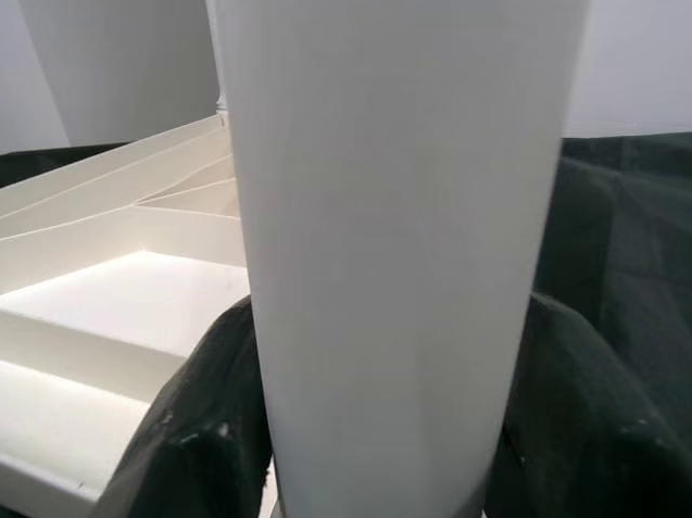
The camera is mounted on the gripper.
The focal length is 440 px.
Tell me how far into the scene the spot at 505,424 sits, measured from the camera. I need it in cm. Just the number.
6.5
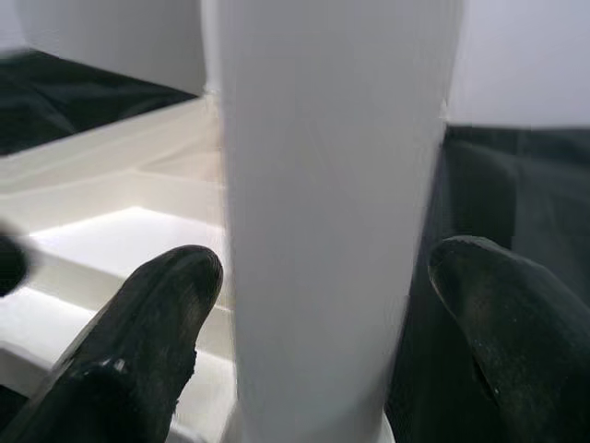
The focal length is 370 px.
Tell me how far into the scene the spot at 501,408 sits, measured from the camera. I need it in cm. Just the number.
6.0
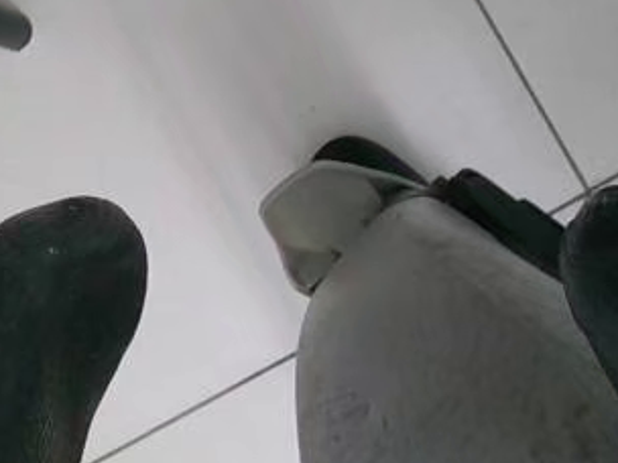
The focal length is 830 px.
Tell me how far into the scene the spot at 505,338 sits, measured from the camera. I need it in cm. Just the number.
13.1
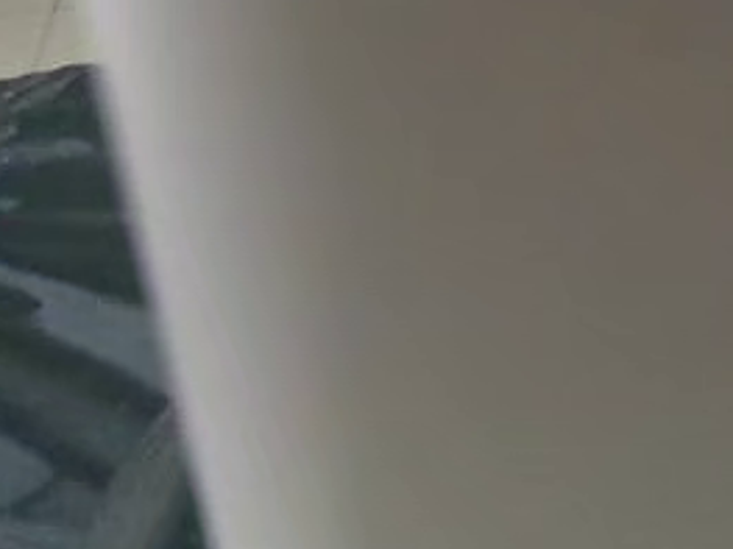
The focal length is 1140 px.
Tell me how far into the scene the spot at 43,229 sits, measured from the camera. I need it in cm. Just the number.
41.9
